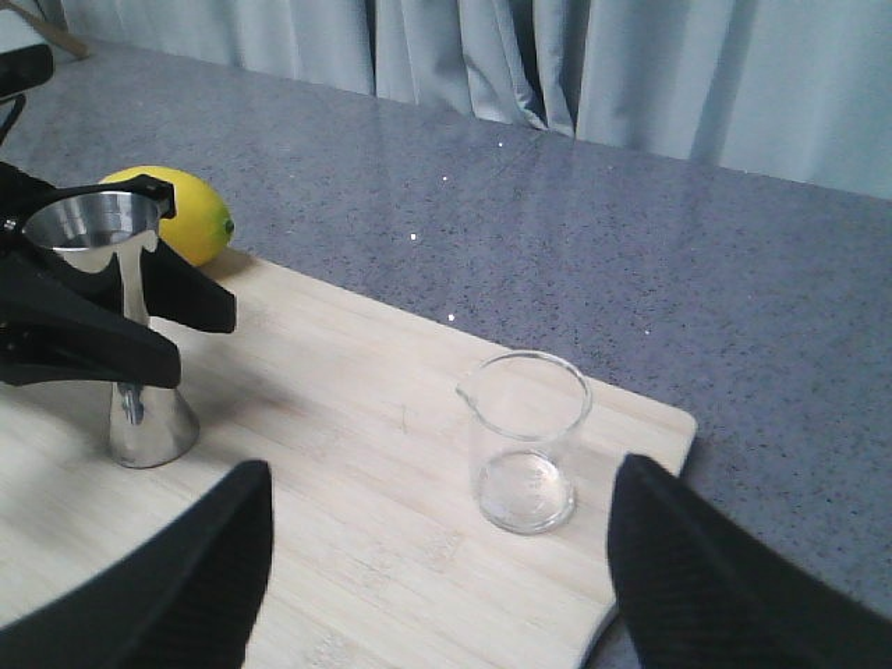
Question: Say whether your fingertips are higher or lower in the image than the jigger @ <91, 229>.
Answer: lower

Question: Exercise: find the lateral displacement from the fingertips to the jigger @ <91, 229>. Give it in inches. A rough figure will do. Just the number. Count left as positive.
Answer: +6

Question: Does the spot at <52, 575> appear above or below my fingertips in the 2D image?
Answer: below

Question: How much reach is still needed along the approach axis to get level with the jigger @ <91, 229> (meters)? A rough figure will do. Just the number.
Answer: 0.19

